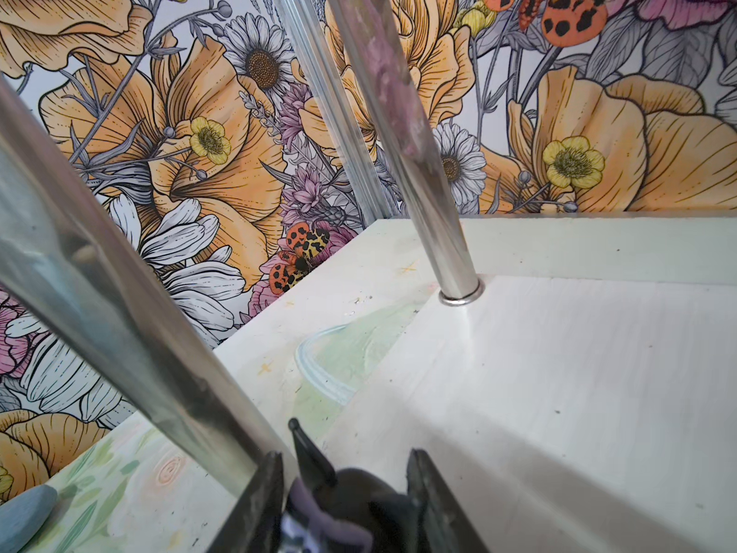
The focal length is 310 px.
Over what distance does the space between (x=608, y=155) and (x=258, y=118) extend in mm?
482

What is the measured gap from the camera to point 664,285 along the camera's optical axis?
16.1 cm

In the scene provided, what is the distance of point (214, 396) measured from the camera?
3.92 inches

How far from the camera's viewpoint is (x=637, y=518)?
9.7cm

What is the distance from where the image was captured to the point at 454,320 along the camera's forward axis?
0.659 ft

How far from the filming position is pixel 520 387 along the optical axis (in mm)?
147

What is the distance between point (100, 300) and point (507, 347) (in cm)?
17.4

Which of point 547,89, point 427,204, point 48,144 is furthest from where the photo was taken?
point 547,89

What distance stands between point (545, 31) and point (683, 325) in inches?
12.05

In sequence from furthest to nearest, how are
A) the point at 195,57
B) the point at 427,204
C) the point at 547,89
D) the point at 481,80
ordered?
the point at 195,57
the point at 481,80
the point at 547,89
the point at 427,204

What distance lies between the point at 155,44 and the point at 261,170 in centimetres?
20.1

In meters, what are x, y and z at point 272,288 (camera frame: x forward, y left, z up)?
(0.567, 0.182, -0.024)

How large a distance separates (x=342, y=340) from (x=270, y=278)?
0.269 meters

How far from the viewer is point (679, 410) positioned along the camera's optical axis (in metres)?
0.116

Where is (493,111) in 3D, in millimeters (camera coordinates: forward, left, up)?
(403, -152, 189)

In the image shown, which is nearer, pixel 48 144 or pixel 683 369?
pixel 48 144

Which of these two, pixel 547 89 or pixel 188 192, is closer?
pixel 547 89

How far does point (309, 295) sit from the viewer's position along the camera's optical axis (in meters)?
0.481

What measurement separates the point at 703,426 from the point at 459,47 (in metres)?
0.412

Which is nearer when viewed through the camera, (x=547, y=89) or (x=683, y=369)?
(x=683, y=369)

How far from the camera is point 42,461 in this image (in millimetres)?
394

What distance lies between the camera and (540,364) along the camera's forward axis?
15.3cm

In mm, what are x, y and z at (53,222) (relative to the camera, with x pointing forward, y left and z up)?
(72, 78, 13)
